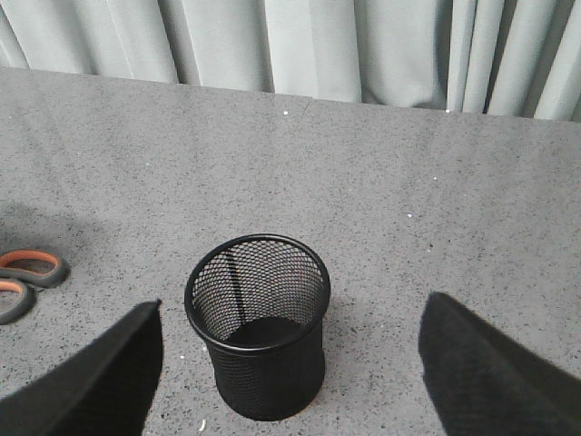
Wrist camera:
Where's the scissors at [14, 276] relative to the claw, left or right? Left
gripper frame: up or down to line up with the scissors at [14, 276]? Down
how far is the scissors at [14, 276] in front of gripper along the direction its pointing 261 millimetres
